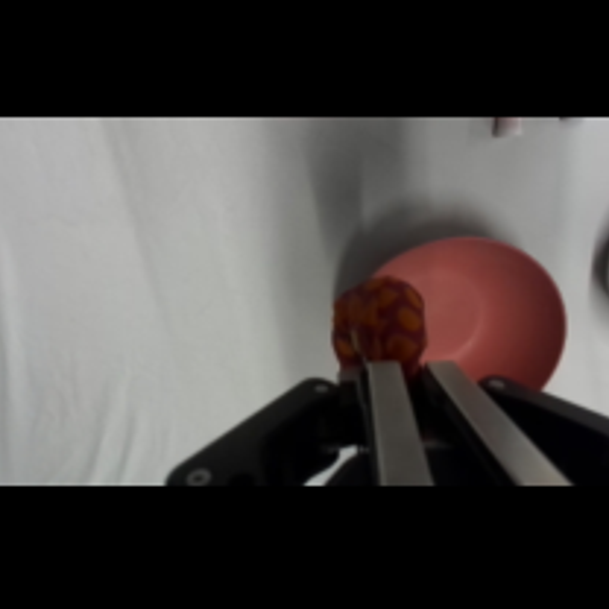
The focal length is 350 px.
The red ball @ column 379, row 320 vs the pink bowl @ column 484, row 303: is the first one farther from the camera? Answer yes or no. No.
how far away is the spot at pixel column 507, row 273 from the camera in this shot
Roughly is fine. Roughly 28 cm.
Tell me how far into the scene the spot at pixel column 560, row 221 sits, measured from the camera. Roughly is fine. Roughly 29 cm.
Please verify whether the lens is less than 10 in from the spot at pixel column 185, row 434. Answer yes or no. No.
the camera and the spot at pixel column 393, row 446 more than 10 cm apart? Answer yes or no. No.
